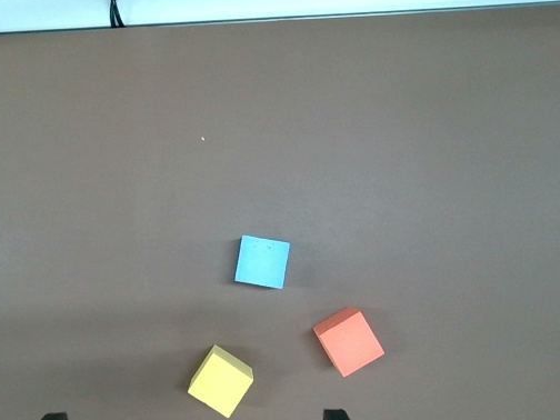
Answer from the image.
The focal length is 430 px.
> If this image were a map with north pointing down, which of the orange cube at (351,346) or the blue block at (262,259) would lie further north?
the orange cube
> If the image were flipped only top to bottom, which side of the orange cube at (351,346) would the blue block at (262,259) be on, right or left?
left
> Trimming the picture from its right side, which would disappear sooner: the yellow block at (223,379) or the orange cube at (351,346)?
the orange cube
